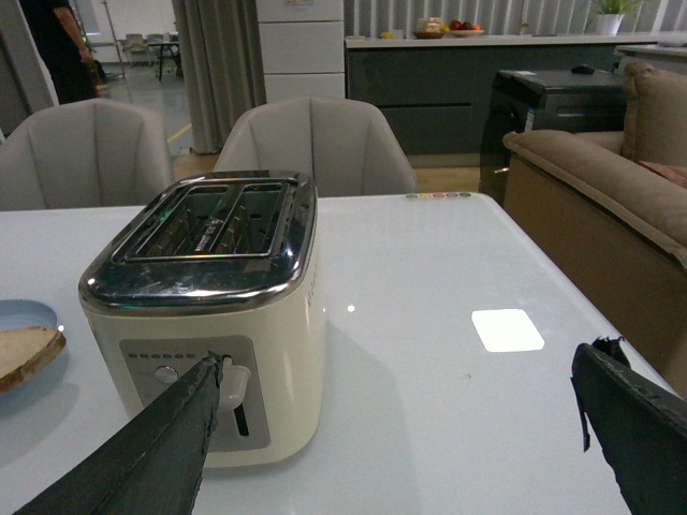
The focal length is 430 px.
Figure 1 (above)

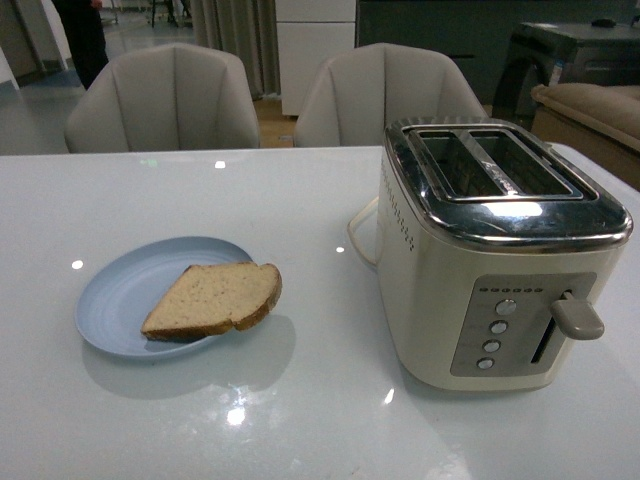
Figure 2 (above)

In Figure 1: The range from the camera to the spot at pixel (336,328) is 0.524 m.
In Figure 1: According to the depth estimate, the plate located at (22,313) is 0.543 m from the camera.
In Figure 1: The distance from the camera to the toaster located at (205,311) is 0.255 m.
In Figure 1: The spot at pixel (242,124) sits 1.032 m from the camera.
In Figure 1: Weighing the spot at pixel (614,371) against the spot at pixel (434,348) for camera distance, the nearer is the spot at pixel (614,371).
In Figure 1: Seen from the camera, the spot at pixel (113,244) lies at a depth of 0.316 m.
